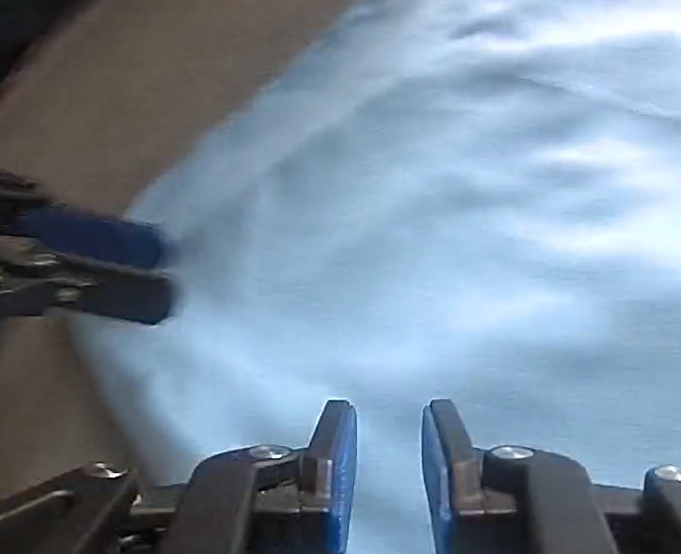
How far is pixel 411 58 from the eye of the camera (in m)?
0.353

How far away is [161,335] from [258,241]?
60 millimetres

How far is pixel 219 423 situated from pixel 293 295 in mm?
59

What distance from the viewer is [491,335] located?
0.232 metres

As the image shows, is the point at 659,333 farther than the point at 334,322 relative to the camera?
No

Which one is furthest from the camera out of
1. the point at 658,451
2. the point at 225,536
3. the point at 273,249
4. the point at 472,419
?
the point at 273,249

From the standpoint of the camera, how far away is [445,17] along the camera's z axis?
0.362 metres

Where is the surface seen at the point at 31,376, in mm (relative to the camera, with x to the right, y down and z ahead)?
(-164, 54, 371)

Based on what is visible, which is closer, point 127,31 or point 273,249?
point 273,249

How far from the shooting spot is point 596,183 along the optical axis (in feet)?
0.804

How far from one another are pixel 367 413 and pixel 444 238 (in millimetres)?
72

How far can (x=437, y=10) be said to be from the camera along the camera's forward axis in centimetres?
37.1

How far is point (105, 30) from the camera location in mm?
708

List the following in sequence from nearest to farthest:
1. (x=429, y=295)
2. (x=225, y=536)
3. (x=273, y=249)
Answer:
1. (x=225, y=536)
2. (x=429, y=295)
3. (x=273, y=249)

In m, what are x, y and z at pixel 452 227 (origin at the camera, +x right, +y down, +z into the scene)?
(0.041, -0.018, 0.270)

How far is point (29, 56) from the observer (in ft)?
2.604

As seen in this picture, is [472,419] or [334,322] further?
[334,322]

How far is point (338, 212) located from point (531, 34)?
0.377 ft

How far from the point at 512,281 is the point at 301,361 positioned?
3.20 inches

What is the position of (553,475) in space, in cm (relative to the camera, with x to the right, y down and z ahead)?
(2.6, 2.5, 8.9)

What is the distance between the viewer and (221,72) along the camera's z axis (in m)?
0.474

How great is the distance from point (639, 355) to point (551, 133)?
103mm

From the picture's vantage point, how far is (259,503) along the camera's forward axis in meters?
0.090
